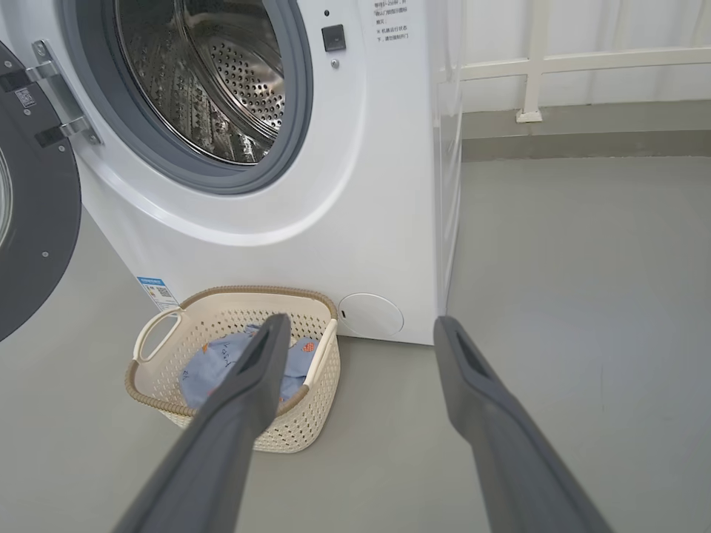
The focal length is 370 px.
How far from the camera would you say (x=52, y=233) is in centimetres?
47.4

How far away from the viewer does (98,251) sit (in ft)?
3.446

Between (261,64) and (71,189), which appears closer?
(71,189)

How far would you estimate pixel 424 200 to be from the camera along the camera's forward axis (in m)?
0.403

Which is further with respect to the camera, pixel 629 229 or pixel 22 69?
pixel 629 229

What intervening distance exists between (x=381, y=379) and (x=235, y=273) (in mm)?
284

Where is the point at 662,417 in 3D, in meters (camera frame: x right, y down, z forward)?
(0.377, 0.186, 0.445)

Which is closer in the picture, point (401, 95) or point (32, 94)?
point (401, 95)

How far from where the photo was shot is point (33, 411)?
62.1 centimetres

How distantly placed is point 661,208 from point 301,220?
775 mm

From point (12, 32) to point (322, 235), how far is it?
444mm

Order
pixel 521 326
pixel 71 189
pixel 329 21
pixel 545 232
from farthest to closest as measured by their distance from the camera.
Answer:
1. pixel 545 232
2. pixel 521 326
3. pixel 71 189
4. pixel 329 21

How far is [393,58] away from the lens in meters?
0.321

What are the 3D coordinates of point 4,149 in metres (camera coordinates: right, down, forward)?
(-0.416, -0.139, 0.409)

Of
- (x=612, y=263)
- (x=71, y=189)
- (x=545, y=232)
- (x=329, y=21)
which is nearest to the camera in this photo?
(x=329, y=21)

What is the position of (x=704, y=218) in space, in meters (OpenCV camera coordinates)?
(0.699, -0.096, 0.723)

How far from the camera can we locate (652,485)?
0.392 meters

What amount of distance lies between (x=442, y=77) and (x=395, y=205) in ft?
0.473

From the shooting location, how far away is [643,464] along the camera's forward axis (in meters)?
0.410

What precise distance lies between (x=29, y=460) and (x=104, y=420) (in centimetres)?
12.3

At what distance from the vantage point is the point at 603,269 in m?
0.661

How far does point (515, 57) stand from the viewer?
0.985m

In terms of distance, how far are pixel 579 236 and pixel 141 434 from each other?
86.6 cm
